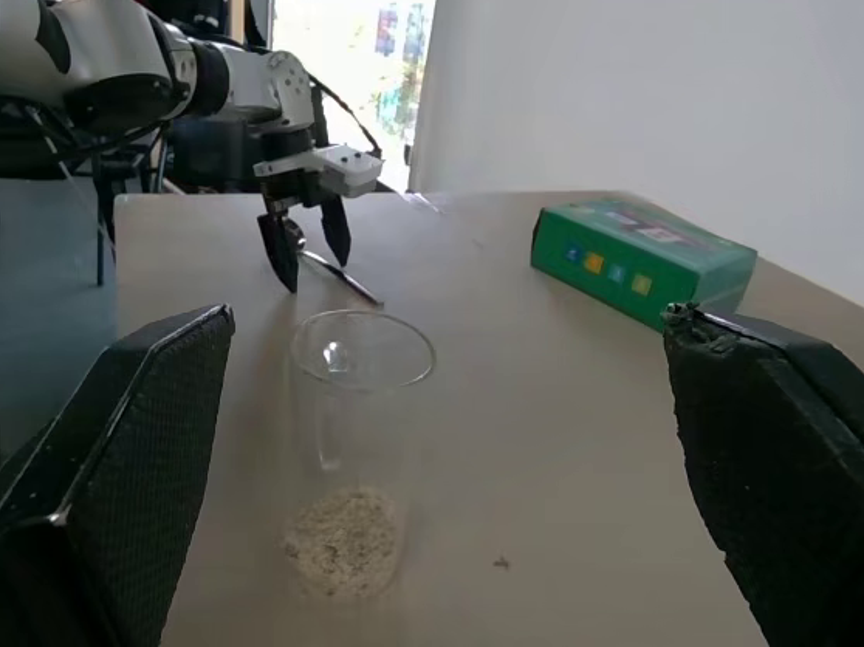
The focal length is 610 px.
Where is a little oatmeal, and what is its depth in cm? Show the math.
Pixel: (346, 539)
Edges: (297, 574), (400, 517)
Size in the image = √((400 - 297)² + (574 - 517)²) = 118 px
True size ≈ 6.2 cm
Depth = focal length · true size / size in the image = 610 · 6.2 / 118 = 32.1 cm
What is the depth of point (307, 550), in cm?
31.0
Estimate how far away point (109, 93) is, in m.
0.374
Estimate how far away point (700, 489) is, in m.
0.086
